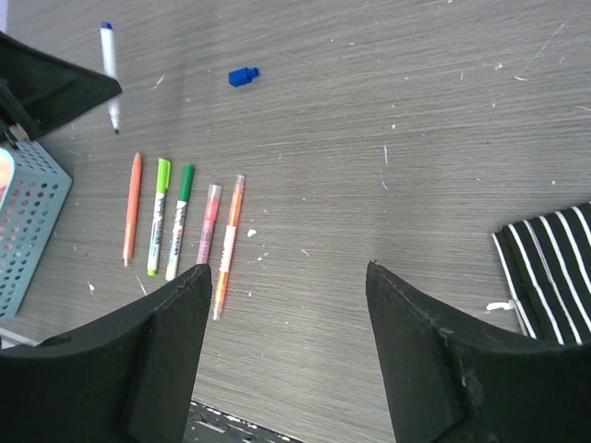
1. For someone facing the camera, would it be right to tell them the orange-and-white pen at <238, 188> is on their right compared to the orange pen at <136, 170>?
No.
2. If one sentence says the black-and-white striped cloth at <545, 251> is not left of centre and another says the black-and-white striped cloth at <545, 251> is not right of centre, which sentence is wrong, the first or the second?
The second.
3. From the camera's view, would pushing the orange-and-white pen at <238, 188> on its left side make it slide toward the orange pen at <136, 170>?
No.
